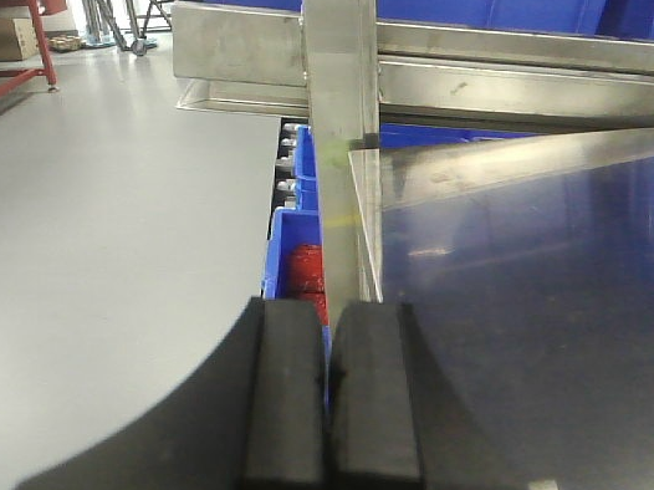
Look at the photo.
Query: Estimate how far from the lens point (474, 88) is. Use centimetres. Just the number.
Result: 56.5
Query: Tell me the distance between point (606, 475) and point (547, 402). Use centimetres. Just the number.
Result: 4.0
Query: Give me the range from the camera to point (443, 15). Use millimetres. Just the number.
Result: 656
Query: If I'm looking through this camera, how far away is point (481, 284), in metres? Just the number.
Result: 0.366
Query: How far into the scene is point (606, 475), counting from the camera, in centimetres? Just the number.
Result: 27.0
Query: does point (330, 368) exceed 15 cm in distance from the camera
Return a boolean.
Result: false
